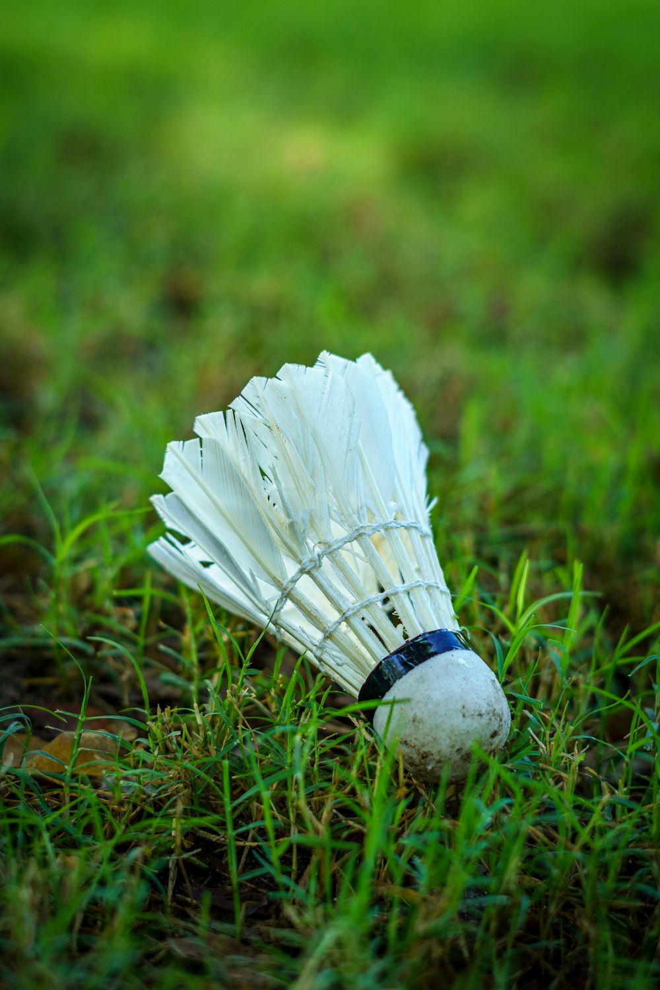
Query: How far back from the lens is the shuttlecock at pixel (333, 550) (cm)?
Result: 20.4 cm or so.
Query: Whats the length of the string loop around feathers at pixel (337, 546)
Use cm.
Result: It measures roughly 3.3 cm.
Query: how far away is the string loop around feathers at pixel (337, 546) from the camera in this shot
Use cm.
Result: I'd say 20.4 cm.
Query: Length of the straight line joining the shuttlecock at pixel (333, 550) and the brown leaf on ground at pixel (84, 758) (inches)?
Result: 2.6 in or so.
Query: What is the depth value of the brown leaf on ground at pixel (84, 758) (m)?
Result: About 0.216 m from the camera.
